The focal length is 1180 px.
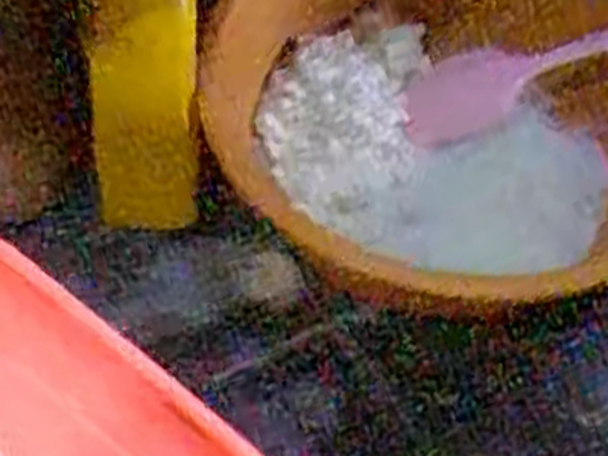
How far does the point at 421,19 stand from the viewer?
0.728 meters

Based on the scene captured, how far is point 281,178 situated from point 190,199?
56 mm

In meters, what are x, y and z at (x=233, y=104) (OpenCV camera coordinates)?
(-0.041, -0.073, 0.690)

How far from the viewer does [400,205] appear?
715 millimetres

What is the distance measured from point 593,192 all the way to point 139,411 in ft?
1.190

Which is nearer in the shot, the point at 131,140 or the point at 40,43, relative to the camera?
the point at 40,43

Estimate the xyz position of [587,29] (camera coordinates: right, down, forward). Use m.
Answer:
(0.176, -0.123, 0.729)

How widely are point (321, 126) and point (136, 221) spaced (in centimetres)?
12.6

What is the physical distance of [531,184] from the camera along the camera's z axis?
27.73 inches

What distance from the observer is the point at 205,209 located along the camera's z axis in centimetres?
70.7

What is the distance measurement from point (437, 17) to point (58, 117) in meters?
0.242

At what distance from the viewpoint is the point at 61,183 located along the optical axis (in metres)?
0.689

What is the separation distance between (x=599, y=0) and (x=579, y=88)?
0.066m

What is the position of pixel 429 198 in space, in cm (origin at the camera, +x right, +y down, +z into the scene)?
(7.6, -1.8, 71.5)

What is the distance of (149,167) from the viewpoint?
690 mm

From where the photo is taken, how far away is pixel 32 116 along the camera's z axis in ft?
2.115

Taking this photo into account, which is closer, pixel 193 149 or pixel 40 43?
pixel 40 43

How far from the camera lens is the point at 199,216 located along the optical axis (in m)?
0.708

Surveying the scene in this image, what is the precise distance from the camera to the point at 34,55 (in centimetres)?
60.7

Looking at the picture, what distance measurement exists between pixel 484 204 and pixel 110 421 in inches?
13.44

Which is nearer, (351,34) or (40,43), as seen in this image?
(40,43)
